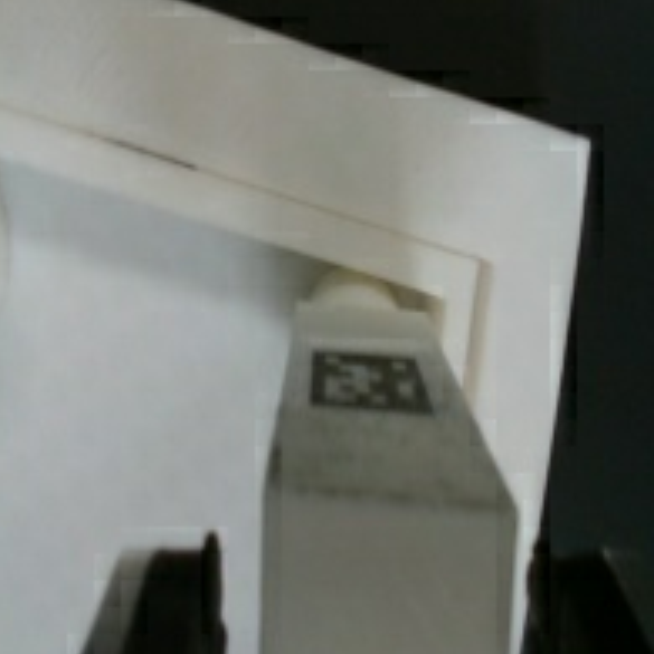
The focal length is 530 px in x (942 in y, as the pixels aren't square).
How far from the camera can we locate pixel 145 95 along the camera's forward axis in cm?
12.2

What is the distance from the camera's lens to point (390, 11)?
0.148 meters

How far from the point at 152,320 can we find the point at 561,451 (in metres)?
0.126

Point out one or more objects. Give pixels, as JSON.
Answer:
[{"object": "leg", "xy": [380, 441]}]

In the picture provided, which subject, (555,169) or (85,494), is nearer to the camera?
(555,169)

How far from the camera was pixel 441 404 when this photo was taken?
0.292ft

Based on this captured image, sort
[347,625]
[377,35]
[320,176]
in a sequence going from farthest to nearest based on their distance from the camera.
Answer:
[377,35]
[320,176]
[347,625]

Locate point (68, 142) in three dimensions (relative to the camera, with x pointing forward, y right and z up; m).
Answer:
(0.124, -0.060, 0.024)

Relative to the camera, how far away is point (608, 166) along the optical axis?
0.154 meters

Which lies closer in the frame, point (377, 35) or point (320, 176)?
point (320, 176)

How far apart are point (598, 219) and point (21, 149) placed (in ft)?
0.508

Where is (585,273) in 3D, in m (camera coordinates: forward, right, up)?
(0.157, 0.077, 0.009)

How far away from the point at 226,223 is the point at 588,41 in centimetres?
10.7

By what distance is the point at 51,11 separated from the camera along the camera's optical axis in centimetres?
12.0

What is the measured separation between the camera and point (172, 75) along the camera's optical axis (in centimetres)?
12.2

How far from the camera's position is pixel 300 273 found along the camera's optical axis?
0.510ft

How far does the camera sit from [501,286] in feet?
0.423

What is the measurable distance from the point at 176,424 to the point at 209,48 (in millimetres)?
67
